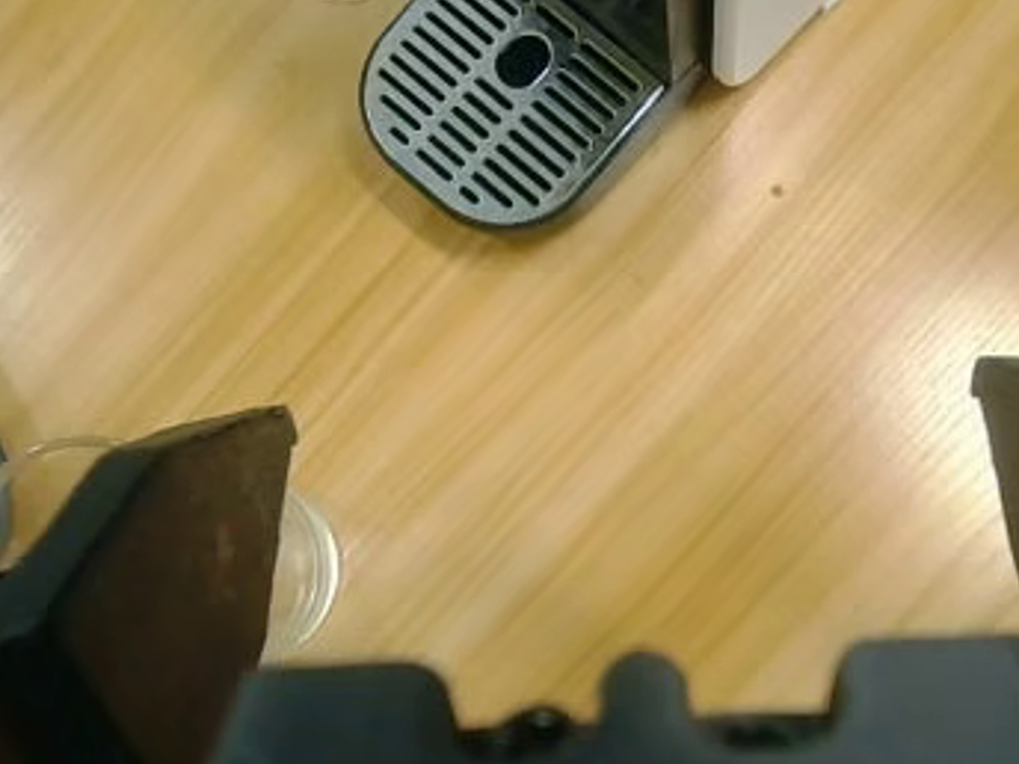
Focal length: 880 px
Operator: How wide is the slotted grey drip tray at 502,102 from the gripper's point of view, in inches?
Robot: 3 in
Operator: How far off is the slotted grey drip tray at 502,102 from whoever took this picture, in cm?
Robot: 28 cm
